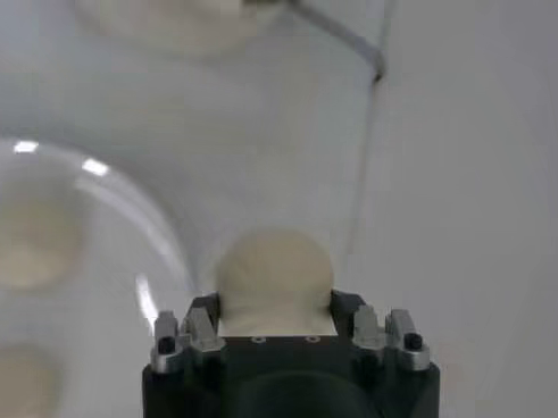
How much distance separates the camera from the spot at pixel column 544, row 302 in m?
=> 0.776
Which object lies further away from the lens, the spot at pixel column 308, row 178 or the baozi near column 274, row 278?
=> spot at pixel column 308, row 178
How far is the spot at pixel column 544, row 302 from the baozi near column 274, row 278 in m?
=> 0.788
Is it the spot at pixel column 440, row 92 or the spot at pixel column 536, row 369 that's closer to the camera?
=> spot at pixel column 440, row 92
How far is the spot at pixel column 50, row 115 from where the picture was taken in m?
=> 0.340
